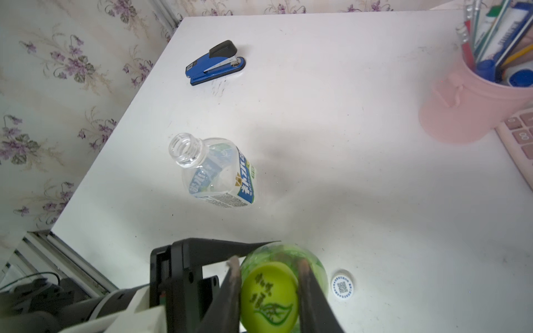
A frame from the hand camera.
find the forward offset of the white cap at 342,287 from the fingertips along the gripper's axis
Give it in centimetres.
10.2 centimetres in the pointing direction.
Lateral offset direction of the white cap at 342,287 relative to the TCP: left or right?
That's right.
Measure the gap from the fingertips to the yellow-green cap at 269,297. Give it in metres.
About 0.015 metres straight-line.
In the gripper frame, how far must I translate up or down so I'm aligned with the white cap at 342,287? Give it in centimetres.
Move 17.3 centimetres down.
